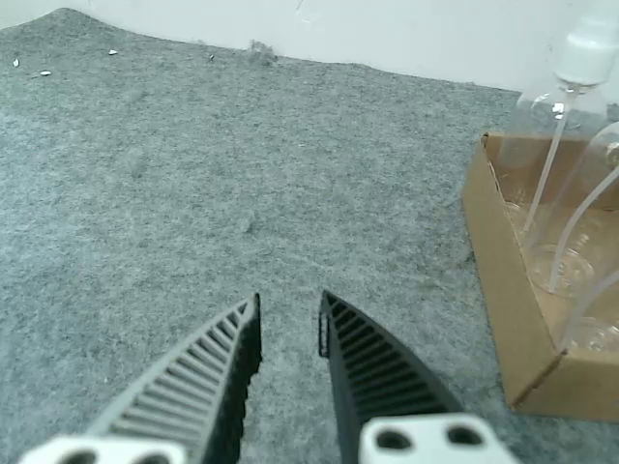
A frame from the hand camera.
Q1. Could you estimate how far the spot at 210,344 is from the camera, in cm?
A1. It's about 10.5 centimeters away.

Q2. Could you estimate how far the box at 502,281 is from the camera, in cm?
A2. It's about 26.0 centimeters away.

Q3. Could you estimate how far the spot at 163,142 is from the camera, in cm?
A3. It's about 39.3 centimeters away.

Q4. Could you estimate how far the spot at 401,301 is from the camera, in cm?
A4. It's about 28.5 centimeters away.

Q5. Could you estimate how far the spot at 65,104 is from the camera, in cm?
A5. It's about 43.2 centimeters away.

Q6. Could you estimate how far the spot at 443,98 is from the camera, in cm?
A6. It's about 45.3 centimeters away.

